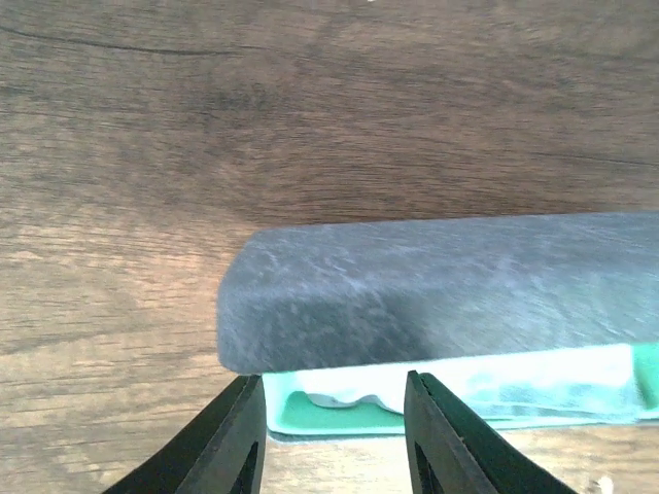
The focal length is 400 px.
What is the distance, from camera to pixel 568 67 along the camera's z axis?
0.154 m

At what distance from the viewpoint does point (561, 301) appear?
7.6 cm

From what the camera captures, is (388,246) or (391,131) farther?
(391,131)

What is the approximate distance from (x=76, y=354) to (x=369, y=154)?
140mm

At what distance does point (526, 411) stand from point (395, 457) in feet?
0.188

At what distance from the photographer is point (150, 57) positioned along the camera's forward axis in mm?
147

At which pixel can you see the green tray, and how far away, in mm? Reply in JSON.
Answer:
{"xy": [340, 419], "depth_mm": 156}

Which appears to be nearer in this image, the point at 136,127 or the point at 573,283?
the point at 573,283

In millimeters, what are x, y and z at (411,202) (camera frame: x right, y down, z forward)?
(30, -19, 158)

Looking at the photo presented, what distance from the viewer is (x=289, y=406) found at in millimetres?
157

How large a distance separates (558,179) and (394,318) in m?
0.122

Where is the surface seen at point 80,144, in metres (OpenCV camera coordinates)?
(-0.095, -0.040, 0.150)

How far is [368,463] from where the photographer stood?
17.1 cm

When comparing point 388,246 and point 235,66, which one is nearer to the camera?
point 388,246

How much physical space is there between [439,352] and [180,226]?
115 mm

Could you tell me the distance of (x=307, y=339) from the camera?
0.245ft

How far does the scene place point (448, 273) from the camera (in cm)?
7.8

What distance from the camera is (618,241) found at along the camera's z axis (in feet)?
0.302

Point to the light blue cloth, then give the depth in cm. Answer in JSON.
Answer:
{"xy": [556, 376], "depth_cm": 16.0}
